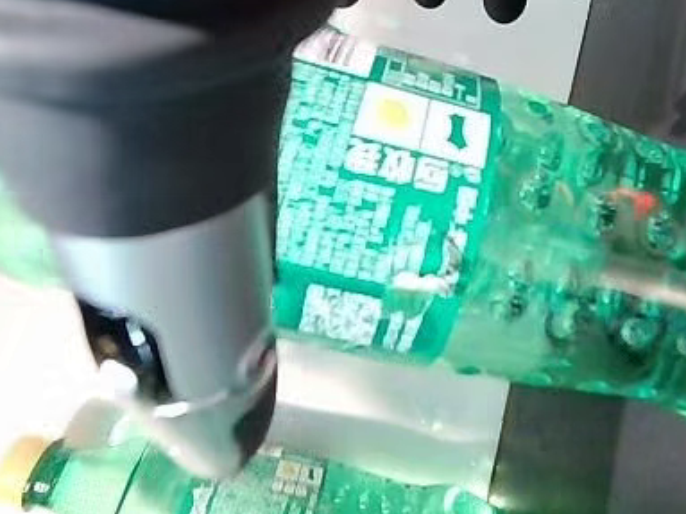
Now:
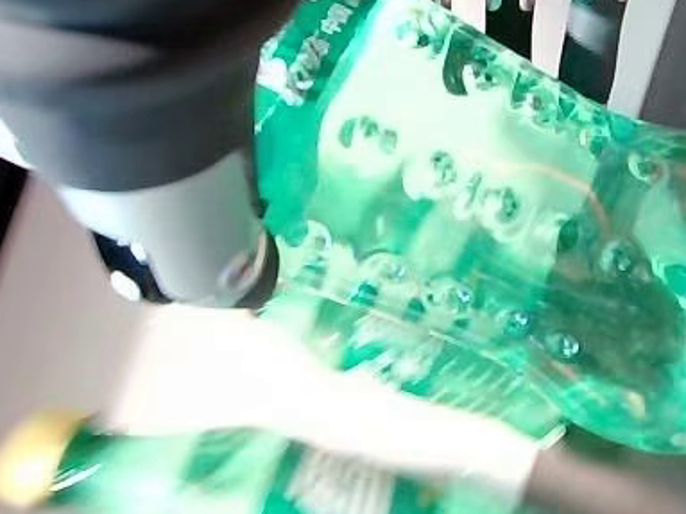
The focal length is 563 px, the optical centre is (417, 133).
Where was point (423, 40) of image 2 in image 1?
moved
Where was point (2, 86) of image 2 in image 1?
on the gripper
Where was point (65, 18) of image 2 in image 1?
on the gripper
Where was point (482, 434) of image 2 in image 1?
out of view
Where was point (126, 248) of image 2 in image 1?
on the gripper
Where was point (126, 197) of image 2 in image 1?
on the gripper
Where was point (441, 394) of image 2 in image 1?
out of view
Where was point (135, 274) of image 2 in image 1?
on the gripper
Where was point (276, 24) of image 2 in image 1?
on the gripper
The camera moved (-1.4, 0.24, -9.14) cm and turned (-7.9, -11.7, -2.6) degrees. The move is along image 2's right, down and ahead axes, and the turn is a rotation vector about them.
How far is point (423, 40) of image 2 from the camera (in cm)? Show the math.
Same point in image 1: it moved, so can't triangulate
Depth by eye: about 10.6 cm
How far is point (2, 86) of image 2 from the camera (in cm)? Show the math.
Same point in image 1: it moves with the camera, so can't triangulate
Depth by eye: about 5.5 cm
